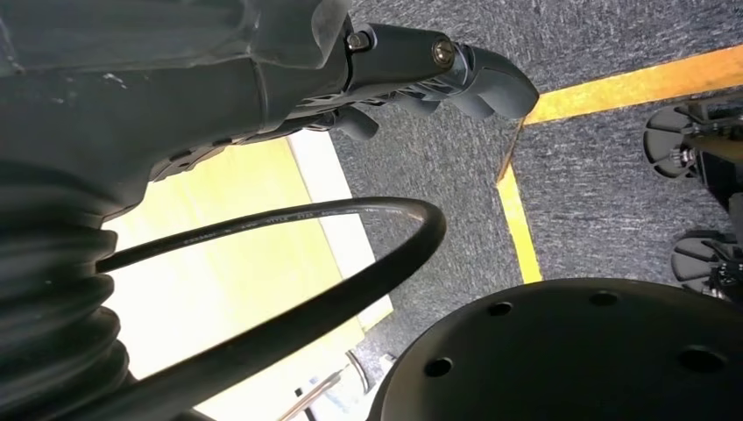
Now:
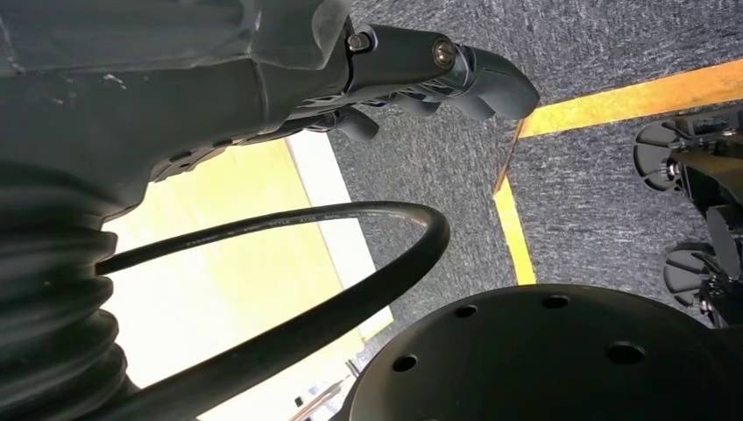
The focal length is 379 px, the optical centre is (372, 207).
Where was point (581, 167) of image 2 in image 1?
[588, 154]
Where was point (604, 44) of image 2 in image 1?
[614, 26]
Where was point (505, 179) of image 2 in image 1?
[509, 167]
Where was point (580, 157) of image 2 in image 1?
[587, 144]
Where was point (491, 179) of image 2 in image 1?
[494, 167]
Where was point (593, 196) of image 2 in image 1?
[600, 183]
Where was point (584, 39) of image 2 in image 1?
[594, 21]
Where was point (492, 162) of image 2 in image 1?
[496, 150]
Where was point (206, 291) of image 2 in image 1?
[204, 282]
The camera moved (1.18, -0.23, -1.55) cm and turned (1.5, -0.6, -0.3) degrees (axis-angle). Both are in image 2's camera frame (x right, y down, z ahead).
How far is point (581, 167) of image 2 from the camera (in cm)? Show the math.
Same point in image 1: (588, 154)
Lens distortion: small
Without the rotation = (588, 154) rotated by (-1.5, 0.6, 0.3) degrees = (593, 165)
Parallax in x = 593 − 581 = 12 px
Pixels from centre = 593 − 372 = 221 px
Depth = (focal length × move right − pixels from centre × move ahead) / parallax = (379 × 1.18 − 221 × (-1.55)) / 12 = (447.22 − (-342.55)) / 12 = 789.77 / 12 = 65.8 cm
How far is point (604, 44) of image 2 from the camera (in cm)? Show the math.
Same point in image 1: (614, 26)
Lens distortion: small
Without the rotation = (614, 26) rotated by (-1.5, 0.6, 0.3) degrees = (618, 38)
Parallax in x = 618 − 604 = 14 px
Pixels from centre = 618 − 372 = 246 px
Depth = (focal length × move right − pixels from centre × move ahead) / parallax = (379 × 1.18 − 246 × (-1.55)) / 14 = (447.22 − (-381.3)) / 14 = 828.52 / 14 = 59.2 cm
